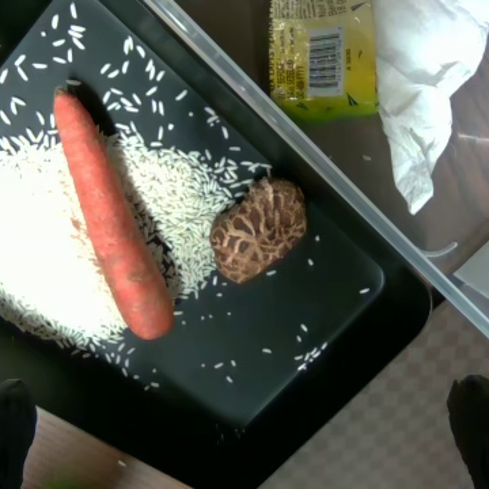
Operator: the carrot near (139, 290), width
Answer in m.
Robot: 0.023m
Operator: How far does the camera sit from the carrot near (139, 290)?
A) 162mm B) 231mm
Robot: B
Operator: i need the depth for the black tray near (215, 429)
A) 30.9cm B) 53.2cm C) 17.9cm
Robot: A
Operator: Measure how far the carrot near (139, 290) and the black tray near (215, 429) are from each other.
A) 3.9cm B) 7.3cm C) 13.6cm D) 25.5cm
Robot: C
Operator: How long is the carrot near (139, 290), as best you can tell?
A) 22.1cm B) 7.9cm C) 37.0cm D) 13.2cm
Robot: D
